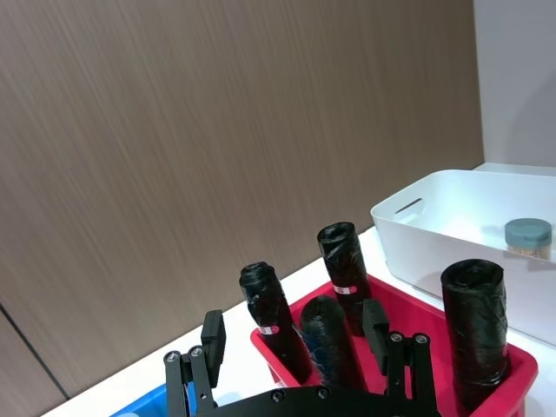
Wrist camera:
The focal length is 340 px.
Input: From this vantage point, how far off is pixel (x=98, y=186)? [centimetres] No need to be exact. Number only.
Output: 48
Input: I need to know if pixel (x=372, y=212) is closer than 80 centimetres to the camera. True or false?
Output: true
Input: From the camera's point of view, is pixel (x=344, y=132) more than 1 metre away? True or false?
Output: false
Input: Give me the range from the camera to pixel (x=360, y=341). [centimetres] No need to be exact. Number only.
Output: 44
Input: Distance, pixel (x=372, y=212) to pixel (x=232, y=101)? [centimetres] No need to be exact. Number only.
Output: 28
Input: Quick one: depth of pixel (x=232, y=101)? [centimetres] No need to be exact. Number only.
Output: 55
